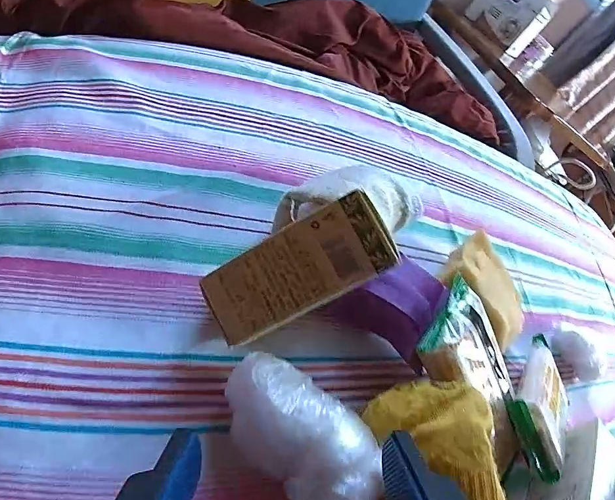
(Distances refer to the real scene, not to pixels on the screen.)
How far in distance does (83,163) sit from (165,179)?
0.05m

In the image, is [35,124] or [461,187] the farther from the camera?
[461,187]

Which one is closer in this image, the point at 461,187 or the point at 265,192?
the point at 265,192

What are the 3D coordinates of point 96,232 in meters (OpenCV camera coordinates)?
(-0.095, -0.011, 0.167)

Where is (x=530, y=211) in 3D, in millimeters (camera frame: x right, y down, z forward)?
(252, -54, 410)

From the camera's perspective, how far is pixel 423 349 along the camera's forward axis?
0.557 ft

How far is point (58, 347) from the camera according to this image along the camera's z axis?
0.13m

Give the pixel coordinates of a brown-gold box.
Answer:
(299, 272)

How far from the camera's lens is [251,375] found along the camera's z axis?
13.7 centimetres

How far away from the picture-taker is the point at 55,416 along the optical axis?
0.381 ft

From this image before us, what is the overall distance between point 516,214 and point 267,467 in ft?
1.19

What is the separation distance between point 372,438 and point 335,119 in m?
0.25

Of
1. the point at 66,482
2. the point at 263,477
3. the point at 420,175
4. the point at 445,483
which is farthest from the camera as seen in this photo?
the point at 420,175

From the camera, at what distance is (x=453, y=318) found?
182mm

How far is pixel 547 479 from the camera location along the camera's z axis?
167 millimetres

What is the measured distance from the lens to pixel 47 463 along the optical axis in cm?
10.5

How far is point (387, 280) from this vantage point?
188 millimetres

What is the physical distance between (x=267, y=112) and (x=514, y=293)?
0.691ft

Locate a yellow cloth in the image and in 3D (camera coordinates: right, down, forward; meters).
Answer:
[444,430], at (0.053, 0.066, 0.134)
